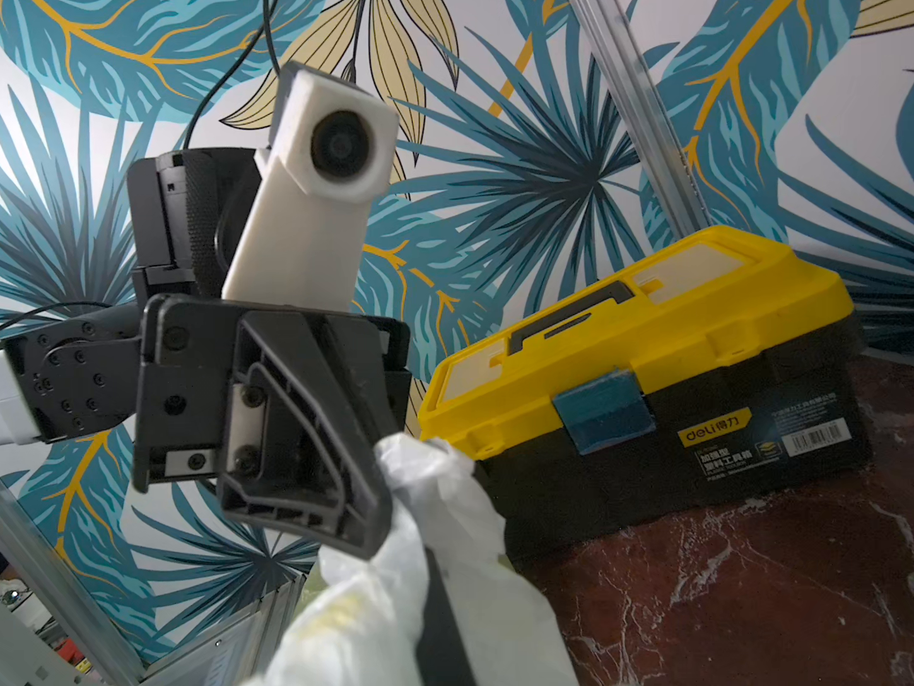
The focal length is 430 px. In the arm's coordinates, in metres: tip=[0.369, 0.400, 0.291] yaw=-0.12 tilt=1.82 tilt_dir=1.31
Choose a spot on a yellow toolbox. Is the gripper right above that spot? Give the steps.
Yellow toolbox: at (667, 394)
Spot straight below the gripper: (409, 569)
Gap right in the image ≈ 0.161 m
Gap up in the image ≈ 0.244 m
Image right, in the arm's axes = (cos(yaw), sin(yaw)) = (cos(-0.12), sin(-0.12)) = (0.993, -0.120)
Image up, in the arm's axes = (-sin(yaw), cos(yaw)) = (0.120, 0.993)
Move = gap right * image right + gap up * image up = 0.161 * (0.993, -0.120) + 0.244 * (0.120, 0.993) = (0.189, 0.223) m
New position = tip + move = (0.369, 0.400) + (0.189, 0.223) = (0.558, 0.623) m
Distance to move = sqrt(0.189^2 + 0.223^2) = 0.292 m
Lined up (within 0.02 m)? 0.292 >= 0.02, so no
